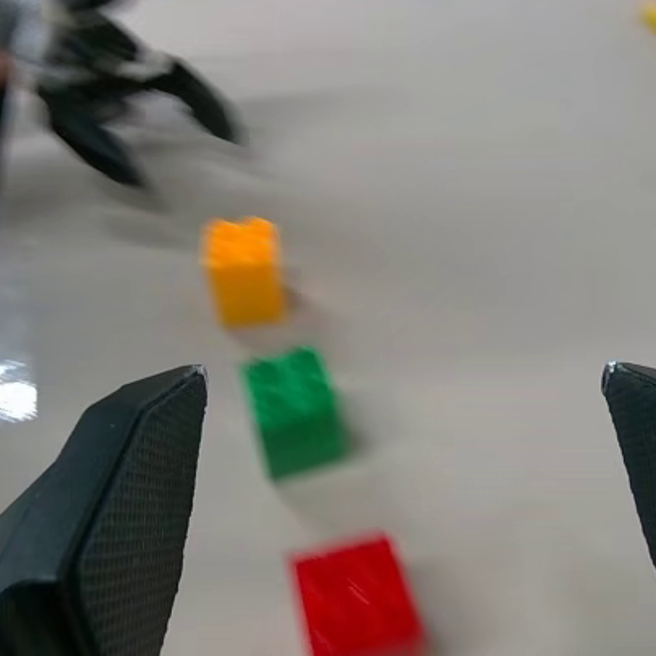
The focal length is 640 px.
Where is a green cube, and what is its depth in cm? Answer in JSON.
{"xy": [293, 399], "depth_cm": 23.4}
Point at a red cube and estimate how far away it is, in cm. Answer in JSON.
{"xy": [365, 634], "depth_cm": 17.4}
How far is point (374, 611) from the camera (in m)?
0.18
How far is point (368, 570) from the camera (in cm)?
18.5
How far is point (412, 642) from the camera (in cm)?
17.6
